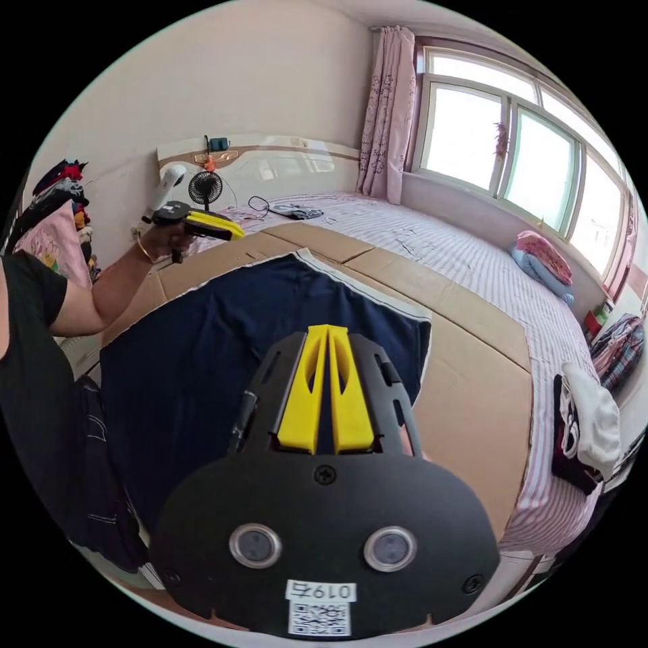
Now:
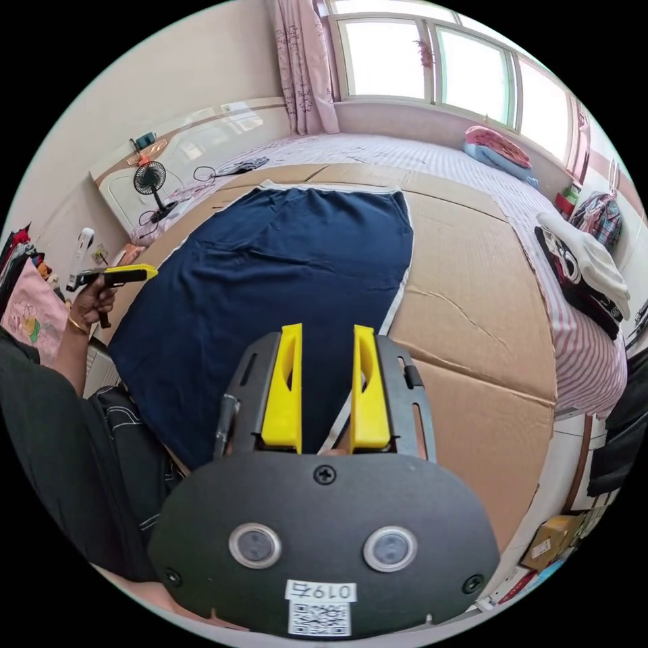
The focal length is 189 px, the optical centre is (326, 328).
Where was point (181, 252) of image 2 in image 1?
[195, 297]
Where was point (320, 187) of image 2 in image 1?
[351, 284]
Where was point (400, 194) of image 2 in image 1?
[428, 324]
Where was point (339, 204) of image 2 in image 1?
[359, 318]
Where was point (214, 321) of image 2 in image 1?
[191, 412]
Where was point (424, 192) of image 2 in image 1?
[454, 318]
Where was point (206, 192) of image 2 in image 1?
[252, 226]
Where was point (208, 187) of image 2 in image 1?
[257, 220]
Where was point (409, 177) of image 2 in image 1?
[447, 292]
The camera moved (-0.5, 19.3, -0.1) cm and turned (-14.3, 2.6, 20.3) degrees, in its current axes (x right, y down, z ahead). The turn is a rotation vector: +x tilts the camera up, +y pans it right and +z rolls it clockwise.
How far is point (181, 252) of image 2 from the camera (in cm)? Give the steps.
In image 1: (195, 297)
Lens distortion: too large to triangulate
Depth by eye: about 50.9 cm
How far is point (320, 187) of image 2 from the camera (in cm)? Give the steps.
In image 1: (351, 284)
Lens distortion: too large to triangulate
Depth by eye: about 57.8 cm
